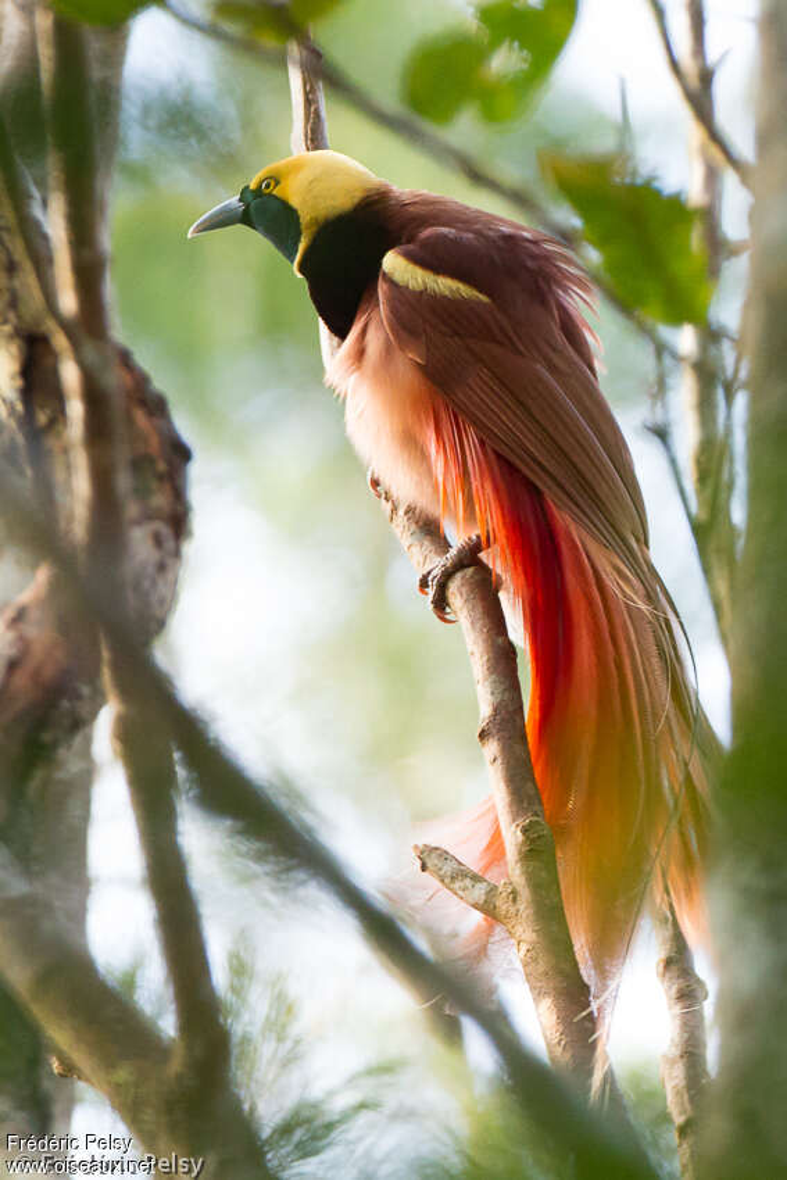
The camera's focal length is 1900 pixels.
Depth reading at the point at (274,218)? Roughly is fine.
around 6 ft
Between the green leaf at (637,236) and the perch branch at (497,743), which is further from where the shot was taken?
the perch branch
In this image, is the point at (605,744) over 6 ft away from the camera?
no
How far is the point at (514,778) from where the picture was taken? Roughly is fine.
around 4 ft
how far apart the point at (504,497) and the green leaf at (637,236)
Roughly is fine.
around 2 ft
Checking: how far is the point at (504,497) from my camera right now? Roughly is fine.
around 5 ft
